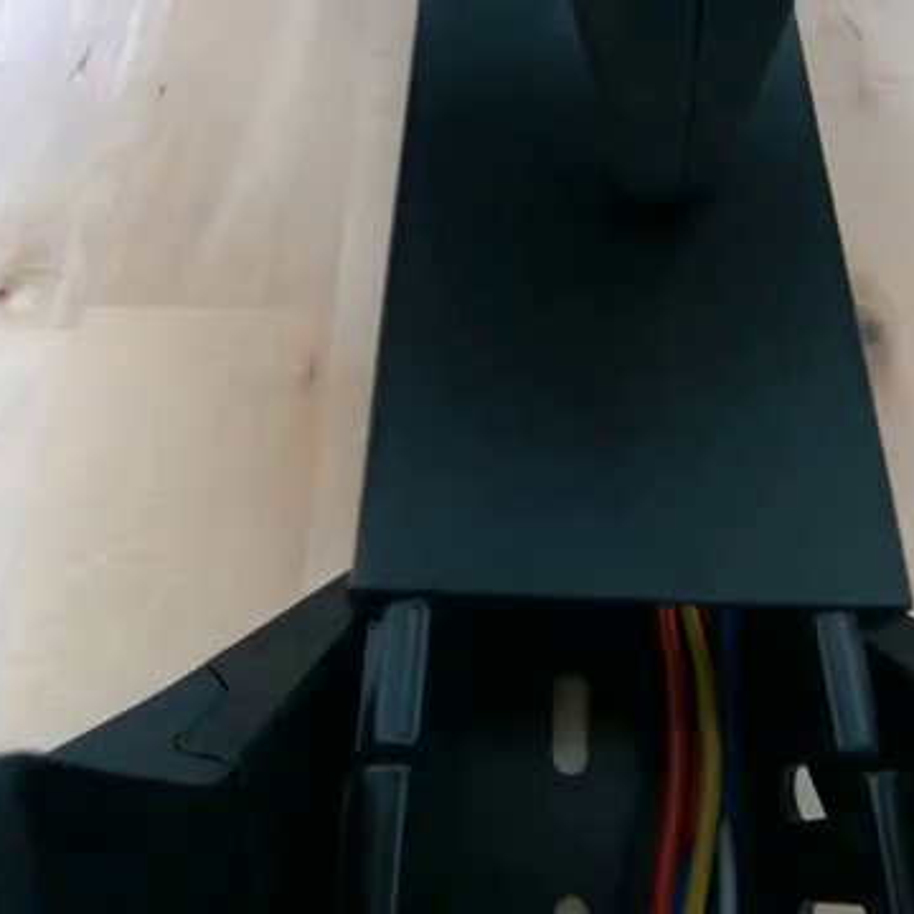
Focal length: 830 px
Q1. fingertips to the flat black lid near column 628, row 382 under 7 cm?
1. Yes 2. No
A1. 1

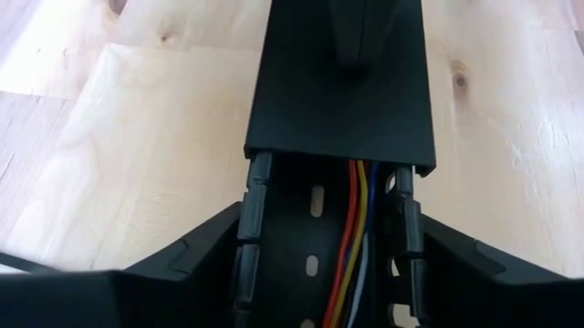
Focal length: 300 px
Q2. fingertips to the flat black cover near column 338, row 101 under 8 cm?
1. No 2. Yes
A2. 2

